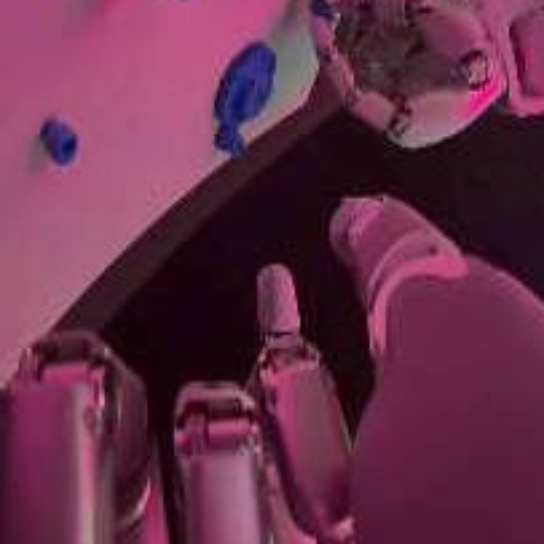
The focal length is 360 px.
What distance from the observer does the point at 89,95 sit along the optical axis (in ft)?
0.57

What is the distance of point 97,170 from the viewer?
0.22 m

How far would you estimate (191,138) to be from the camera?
0.29 metres

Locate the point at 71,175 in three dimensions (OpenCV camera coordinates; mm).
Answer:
(-116, -46, 197)

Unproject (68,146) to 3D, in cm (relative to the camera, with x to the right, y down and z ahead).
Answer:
(-9.3, -4.7, 15.4)

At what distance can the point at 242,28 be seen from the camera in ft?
0.82

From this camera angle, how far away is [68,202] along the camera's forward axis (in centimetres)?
20.7

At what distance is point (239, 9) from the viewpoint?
0.23m

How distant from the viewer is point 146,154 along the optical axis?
252 mm

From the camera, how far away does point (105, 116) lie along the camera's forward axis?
19.5cm

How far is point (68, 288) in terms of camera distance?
0.25 metres

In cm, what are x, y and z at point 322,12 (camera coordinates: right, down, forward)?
(3.2, -17.3, 27.5)
